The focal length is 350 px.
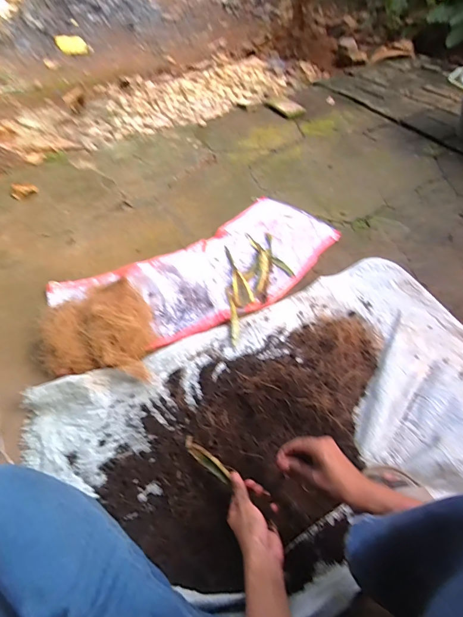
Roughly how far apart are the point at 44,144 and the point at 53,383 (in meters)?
1.472

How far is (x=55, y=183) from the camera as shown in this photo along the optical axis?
137.5cm

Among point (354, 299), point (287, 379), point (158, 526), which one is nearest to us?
point (158, 526)

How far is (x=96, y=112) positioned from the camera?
1.930 metres

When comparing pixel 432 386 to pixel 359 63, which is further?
pixel 359 63

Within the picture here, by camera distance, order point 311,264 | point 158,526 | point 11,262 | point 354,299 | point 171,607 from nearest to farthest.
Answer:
point 171,607
point 158,526
point 354,299
point 311,264
point 11,262

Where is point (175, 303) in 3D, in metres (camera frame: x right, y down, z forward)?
(-0.144, -0.013, 0.886)

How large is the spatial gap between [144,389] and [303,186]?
35.88 inches

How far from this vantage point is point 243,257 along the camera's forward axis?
3.219ft

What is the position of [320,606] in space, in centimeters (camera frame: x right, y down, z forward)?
(12.2, 40.8, 47.3)

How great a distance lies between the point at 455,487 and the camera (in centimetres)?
56.2

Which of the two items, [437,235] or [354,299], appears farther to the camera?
[437,235]

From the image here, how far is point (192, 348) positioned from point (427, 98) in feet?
5.908

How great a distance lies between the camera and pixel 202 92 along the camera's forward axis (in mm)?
1962

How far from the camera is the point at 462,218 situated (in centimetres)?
107.4

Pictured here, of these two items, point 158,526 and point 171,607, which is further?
point 158,526

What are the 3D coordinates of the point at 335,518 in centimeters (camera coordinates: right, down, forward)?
(16.3, 33.1, 54.5)

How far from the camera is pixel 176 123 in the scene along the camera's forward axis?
172.3 cm

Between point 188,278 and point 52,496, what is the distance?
0.561m

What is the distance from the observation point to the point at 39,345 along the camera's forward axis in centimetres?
72.8

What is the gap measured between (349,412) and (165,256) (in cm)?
62.7

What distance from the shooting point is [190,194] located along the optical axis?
1.250 metres

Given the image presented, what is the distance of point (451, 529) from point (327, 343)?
0.532m
